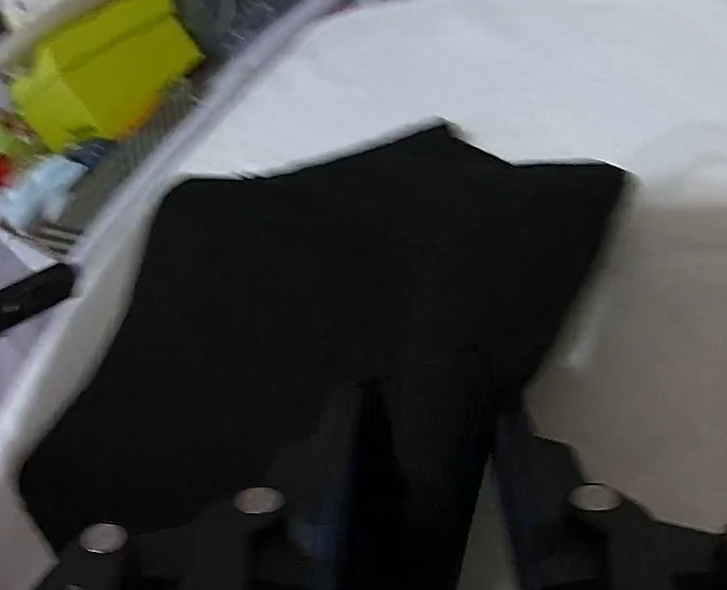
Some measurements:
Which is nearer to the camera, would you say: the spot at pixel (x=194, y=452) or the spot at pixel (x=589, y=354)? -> The spot at pixel (x=589, y=354)
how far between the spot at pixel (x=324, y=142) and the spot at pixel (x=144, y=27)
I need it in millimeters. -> ~326 mm
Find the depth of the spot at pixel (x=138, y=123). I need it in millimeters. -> ~458 mm
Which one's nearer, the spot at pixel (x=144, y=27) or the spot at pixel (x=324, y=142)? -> The spot at pixel (x=324, y=142)
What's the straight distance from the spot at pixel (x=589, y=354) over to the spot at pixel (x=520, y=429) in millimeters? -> ~52 mm
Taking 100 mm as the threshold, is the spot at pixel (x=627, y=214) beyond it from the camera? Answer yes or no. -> Yes
